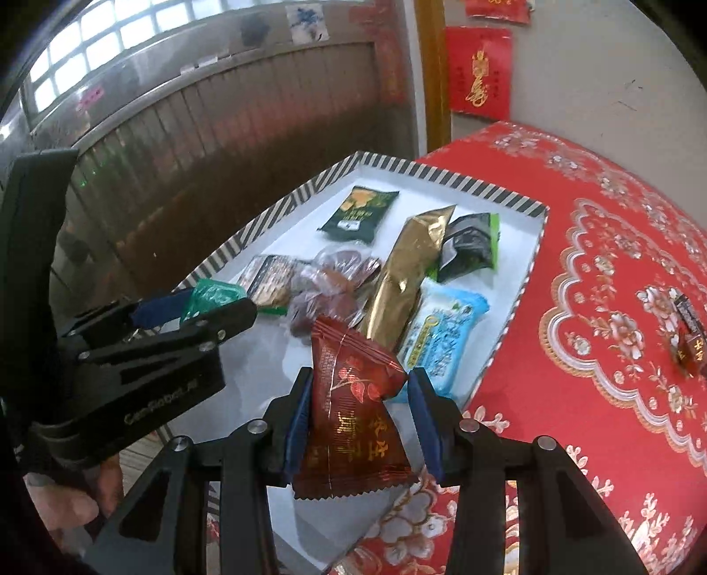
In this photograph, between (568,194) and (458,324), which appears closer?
(458,324)

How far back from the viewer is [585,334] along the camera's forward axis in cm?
15.6

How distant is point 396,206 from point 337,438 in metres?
0.24

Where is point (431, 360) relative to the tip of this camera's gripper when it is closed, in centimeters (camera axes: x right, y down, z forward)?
(3.8, -0.5, 1.7)

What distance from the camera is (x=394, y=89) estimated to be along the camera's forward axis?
48.7 cm

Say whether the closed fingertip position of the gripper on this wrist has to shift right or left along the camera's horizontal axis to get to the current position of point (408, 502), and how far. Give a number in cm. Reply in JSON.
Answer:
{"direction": "right", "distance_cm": 2.5}

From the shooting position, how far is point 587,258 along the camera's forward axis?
0.20 meters

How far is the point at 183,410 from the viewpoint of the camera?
0.08 metres

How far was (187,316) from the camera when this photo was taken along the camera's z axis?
161mm

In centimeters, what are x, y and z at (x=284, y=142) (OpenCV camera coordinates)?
(-13.2, -28.2, 40.0)

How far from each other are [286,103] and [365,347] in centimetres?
44.7

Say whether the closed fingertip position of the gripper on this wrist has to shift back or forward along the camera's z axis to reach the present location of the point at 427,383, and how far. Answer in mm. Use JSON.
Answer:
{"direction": "back", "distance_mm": 26}

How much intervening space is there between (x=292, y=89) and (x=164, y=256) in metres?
0.35

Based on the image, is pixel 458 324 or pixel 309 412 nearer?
pixel 309 412

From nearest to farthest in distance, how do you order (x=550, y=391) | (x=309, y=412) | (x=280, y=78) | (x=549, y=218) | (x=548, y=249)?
(x=309, y=412) < (x=550, y=391) < (x=548, y=249) < (x=549, y=218) < (x=280, y=78)

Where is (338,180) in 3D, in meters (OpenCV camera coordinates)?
(-0.025, -0.142, 0.290)

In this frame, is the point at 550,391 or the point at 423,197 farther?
the point at 423,197

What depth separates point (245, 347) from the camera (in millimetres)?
189

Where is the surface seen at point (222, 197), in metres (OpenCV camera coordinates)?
(-0.222, -0.172, 0.375)

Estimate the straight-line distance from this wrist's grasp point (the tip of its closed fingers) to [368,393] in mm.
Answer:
30

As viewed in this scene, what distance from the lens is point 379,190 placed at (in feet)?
0.93

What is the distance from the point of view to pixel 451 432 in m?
0.07

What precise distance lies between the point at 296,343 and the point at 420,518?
0.14 meters

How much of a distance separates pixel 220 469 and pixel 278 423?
0.082 ft

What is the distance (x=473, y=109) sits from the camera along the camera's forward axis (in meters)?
0.52

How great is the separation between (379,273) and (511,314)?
86 millimetres

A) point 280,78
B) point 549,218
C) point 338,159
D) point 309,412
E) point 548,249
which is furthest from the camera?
point 338,159
